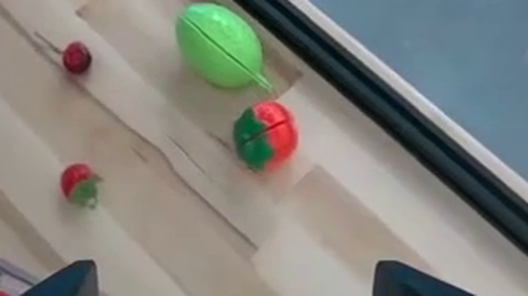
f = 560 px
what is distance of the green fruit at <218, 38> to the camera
Around 37.9 centimeters.
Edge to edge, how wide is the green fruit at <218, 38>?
About 5.7 centimeters across.
